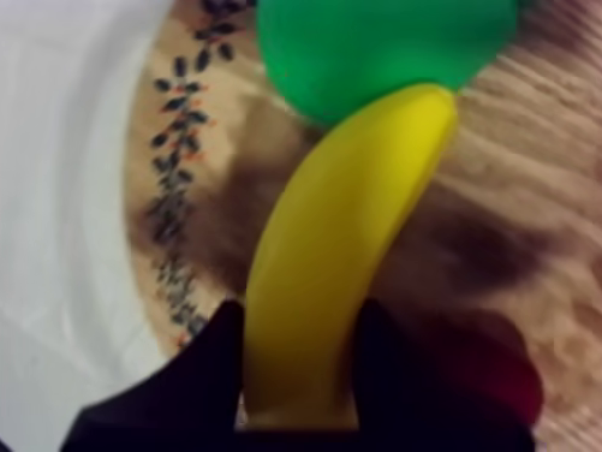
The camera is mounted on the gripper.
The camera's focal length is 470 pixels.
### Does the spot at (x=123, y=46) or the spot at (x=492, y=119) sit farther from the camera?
the spot at (x=123, y=46)

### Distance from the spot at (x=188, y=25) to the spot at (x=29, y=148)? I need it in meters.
around 0.113 m

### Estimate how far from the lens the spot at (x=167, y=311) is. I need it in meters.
around 0.201 m

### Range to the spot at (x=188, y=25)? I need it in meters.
around 0.165 m

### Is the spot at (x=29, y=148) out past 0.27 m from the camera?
no

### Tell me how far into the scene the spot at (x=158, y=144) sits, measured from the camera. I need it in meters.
around 0.180 m

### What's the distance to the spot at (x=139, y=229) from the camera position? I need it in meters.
around 0.192 m

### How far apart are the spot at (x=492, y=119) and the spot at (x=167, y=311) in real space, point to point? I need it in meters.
around 0.157 m

